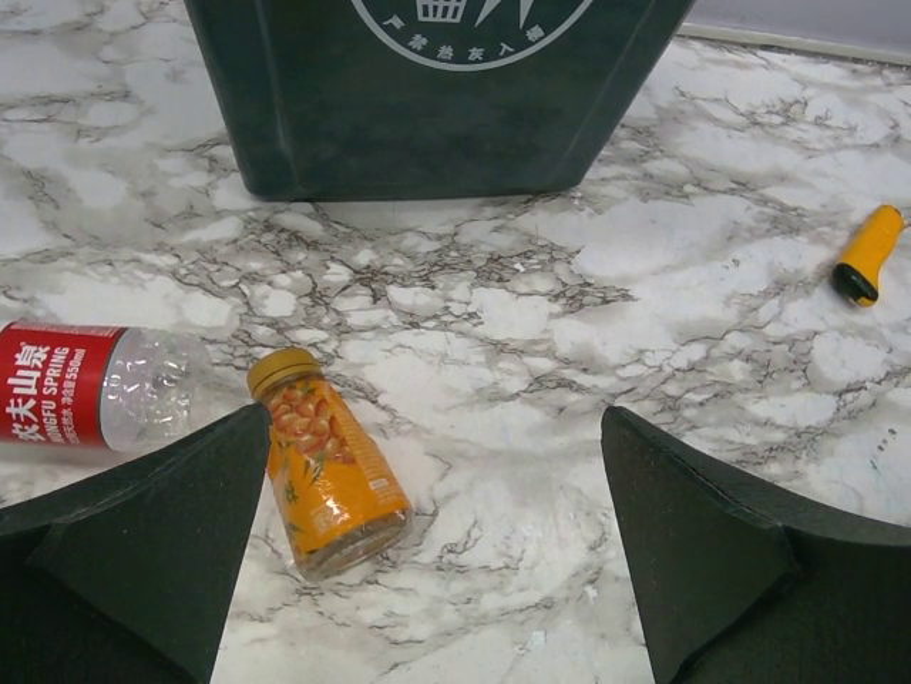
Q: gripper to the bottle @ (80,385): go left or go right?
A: left
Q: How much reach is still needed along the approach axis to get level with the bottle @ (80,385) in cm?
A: 7.4 cm
